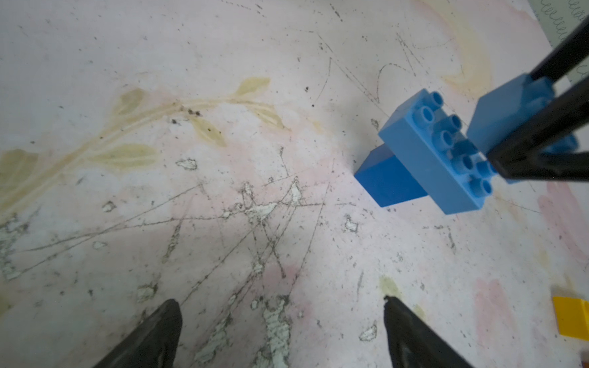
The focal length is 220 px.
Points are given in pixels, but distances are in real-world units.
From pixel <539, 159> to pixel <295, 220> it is 4.4 inches.
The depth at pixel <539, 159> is 3.7 inches.
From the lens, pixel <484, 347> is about 7.0 inches away.
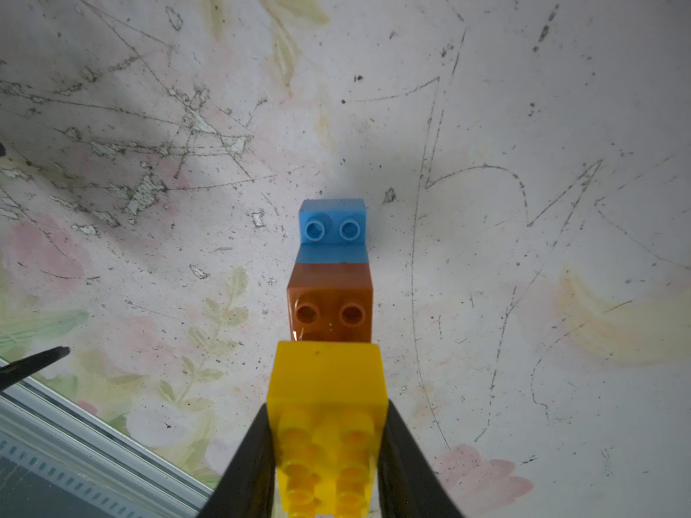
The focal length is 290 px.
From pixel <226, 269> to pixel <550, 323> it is 9.6 inches.
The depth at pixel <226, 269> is 8.2 inches.
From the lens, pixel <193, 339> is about 9.2 inches away.
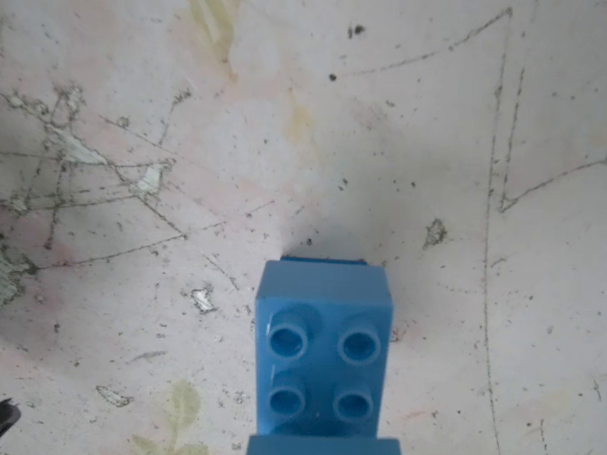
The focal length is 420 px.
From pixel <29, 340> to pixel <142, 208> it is 3.0 inches.
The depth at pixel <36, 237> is 6.2 inches.
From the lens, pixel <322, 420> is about 3.9 inches away.
